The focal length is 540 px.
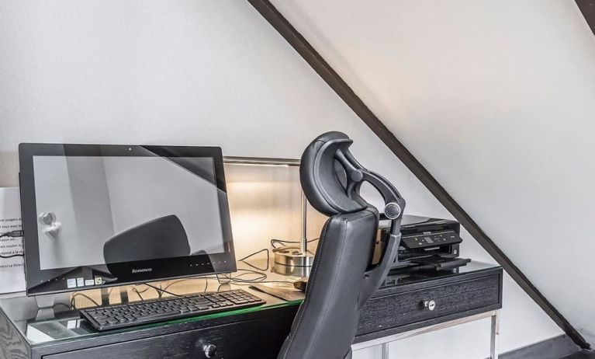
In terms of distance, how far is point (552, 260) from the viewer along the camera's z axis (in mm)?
2518

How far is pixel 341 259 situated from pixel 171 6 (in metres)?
1.17

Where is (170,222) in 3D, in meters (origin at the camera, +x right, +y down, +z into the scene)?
(-0.37, 0.12, 1.57)

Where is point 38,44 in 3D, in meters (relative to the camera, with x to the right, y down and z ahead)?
(-0.75, -0.39, 1.56)

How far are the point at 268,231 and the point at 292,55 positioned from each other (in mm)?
681

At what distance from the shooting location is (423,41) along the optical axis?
5.83ft

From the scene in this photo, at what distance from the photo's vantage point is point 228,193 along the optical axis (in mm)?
1915

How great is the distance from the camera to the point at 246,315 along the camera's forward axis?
1323mm

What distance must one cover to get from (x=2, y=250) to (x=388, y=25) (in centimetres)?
134

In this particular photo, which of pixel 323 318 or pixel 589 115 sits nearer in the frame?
pixel 323 318

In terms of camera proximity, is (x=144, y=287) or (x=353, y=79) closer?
(x=144, y=287)

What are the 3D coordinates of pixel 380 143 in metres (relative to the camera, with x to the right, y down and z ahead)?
(0.37, -0.16, 2.38)

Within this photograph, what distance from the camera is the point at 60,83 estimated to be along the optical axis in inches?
62.9

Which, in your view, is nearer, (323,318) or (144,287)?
(323,318)

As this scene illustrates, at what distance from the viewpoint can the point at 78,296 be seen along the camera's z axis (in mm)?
1433

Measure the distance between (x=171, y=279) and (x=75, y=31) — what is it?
0.79m

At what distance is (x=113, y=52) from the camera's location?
1.68m

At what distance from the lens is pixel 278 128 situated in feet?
6.77

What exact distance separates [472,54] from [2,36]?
1.38m

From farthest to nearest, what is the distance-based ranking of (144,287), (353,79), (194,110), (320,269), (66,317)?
(353,79) > (194,110) > (144,287) > (66,317) > (320,269)

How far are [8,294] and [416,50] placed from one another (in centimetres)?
144

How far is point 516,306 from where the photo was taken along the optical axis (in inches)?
111

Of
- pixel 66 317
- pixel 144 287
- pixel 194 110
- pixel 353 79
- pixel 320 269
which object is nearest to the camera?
pixel 320 269
